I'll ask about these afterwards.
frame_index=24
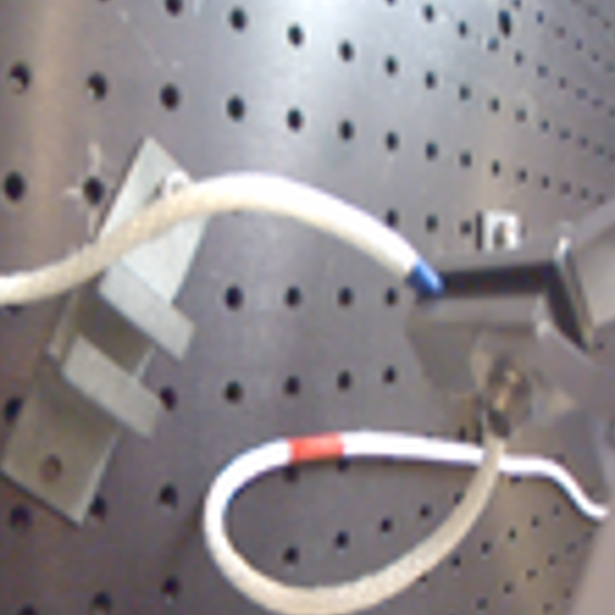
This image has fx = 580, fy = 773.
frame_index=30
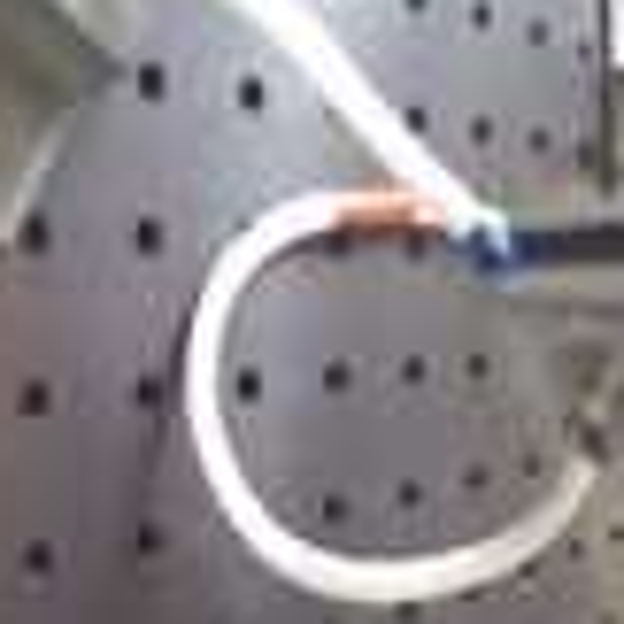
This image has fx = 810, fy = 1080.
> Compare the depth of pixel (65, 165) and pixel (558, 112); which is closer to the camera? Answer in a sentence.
The nearer to the camera, of pixel (65, 165) and pixel (558, 112), is pixel (65, 165).
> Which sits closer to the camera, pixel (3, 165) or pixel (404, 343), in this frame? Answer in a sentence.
Between pixel (3, 165) and pixel (404, 343), the one closer to the camera is pixel (3, 165).
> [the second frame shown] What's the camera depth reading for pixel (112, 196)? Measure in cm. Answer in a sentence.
From where the picture was taken, pixel (112, 196) is about 16.2 cm away.
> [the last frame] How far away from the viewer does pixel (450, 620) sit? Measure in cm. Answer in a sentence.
In camera coordinates, pixel (450, 620) has a depth of 22.3 cm.
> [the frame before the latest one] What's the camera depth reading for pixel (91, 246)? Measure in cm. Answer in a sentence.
In camera coordinates, pixel (91, 246) has a depth of 13.5 cm.
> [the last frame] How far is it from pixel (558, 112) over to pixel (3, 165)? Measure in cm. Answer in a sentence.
The distance separating pixel (558, 112) and pixel (3, 165) is roughly 16.8 cm.
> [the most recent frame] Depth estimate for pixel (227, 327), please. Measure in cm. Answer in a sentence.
The camera is separated from pixel (227, 327) by 17.9 cm.
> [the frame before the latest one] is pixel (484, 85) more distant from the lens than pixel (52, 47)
yep
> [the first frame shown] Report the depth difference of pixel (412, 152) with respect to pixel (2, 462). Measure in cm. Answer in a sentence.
The difference in camera distance, pixel (412, 152) minus pixel (2, 462), is 9.8 cm.
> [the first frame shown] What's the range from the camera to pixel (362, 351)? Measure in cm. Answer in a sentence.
The range from the camera to pixel (362, 351) is 23.3 cm.
